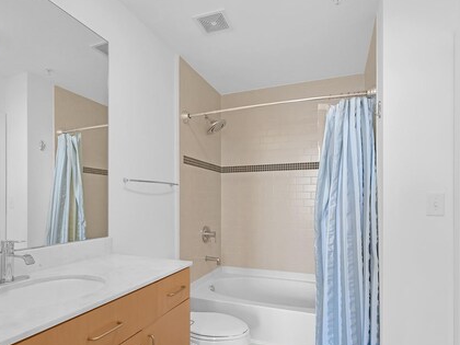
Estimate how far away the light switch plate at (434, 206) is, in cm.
153.6
